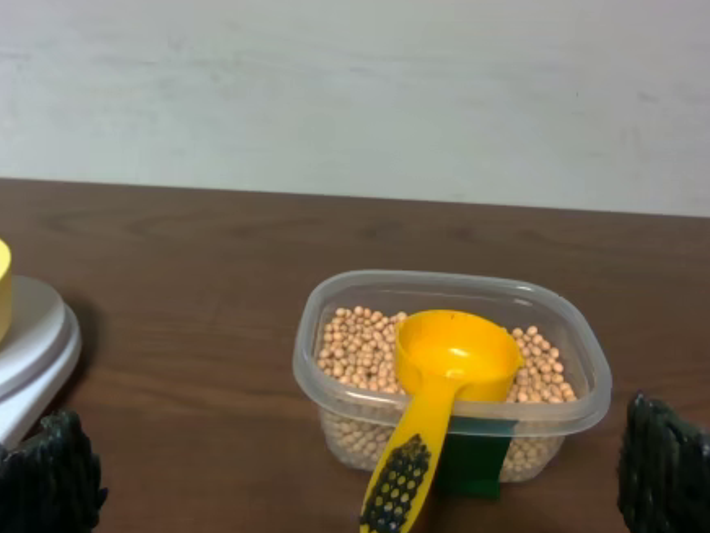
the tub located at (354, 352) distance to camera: 300 millimeters
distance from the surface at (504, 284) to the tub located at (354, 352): 104 millimeters
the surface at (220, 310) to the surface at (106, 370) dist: 98 millimeters
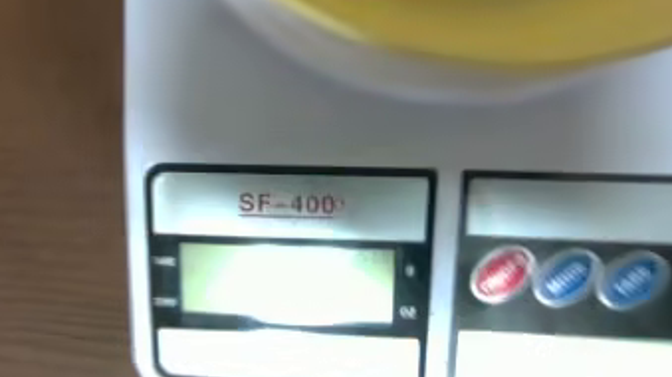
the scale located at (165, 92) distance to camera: 148 millimeters
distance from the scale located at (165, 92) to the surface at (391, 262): 66 millimeters
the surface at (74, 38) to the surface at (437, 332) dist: 122 millimeters
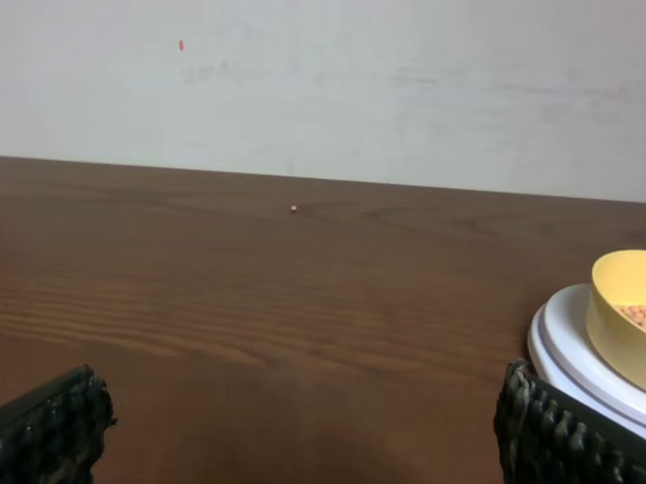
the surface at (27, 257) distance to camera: 409 millimeters
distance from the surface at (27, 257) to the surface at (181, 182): 216 millimeters
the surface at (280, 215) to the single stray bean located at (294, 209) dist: 23 millimeters
